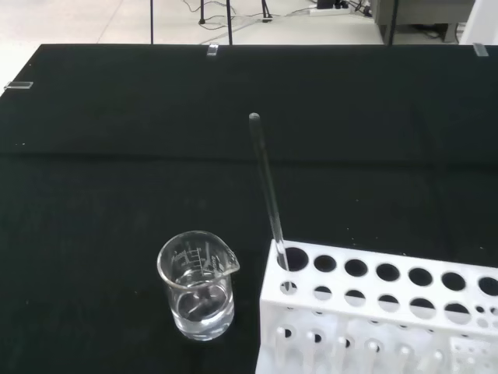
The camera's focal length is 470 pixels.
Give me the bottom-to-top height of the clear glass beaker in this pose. 9.9 centimetres
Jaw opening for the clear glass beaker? 6.0 centimetres
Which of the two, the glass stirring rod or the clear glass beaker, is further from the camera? The clear glass beaker
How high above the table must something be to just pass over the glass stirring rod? 24.3 centimetres
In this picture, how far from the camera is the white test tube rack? 41.0 centimetres
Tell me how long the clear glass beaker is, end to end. 11.2 centimetres
